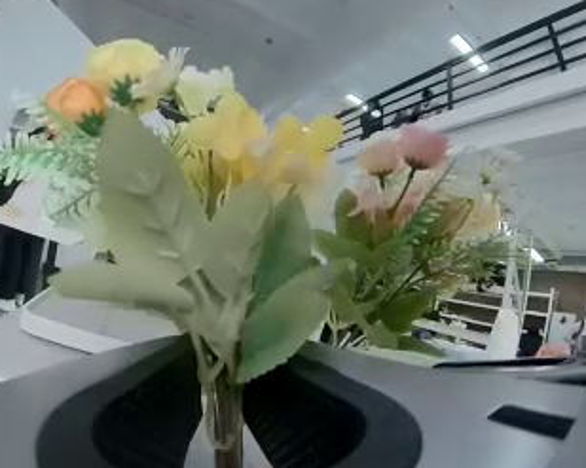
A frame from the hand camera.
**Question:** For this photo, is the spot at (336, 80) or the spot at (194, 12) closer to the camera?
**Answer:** the spot at (194, 12)

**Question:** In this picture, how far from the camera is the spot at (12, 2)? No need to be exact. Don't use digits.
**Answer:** one hundred seventy-nine centimetres

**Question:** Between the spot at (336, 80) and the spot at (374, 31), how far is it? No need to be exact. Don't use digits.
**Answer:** one hundred thirty-nine centimetres

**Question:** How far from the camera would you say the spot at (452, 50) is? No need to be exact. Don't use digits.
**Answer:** four hundred twenty-one centimetres

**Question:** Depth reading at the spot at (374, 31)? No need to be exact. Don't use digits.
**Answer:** four hundred seventeen centimetres

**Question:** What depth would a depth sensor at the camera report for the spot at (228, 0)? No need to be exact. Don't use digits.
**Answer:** three hundred eighty-seven centimetres

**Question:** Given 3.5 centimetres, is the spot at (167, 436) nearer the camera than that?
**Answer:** no

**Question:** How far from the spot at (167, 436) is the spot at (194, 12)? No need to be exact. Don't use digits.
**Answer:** five hundred ninety-six centimetres

